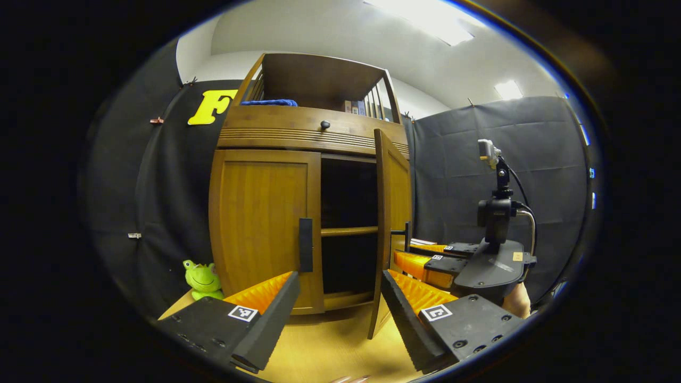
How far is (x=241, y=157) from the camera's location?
357 millimetres

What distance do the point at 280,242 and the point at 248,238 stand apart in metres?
0.079

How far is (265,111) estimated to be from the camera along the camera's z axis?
39.2 centimetres

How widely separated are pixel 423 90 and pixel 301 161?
2926 mm

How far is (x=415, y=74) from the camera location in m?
1.771

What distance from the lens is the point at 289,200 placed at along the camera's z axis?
0.392 metres

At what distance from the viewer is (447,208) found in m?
1.078

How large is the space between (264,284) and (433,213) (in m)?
1.326

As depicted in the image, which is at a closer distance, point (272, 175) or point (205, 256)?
point (272, 175)

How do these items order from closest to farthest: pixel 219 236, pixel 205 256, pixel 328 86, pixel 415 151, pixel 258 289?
pixel 258 289 < pixel 219 236 < pixel 205 256 < pixel 328 86 < pixel 415 151

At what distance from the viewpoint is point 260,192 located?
1.221ft

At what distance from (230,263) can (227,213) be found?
0.142m

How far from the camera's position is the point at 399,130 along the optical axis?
51.1 cm

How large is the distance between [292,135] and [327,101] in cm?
67.4

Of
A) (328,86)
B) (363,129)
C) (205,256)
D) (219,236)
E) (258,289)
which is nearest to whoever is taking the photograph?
(258,289)

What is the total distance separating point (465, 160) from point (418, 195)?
1.692 ft

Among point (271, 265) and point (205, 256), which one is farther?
point (205, 256)

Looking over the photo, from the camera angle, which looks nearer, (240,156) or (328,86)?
(240,156)

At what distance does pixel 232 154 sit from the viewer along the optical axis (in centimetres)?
35.0

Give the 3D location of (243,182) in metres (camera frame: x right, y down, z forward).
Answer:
(-0.228, -0.029, 0.359)

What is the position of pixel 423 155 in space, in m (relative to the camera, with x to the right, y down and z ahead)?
(0.734, -0.378, 1.328)

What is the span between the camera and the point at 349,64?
59.8cm

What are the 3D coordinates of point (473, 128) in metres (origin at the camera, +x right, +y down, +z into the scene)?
(1.011, -0.552, 0.894)
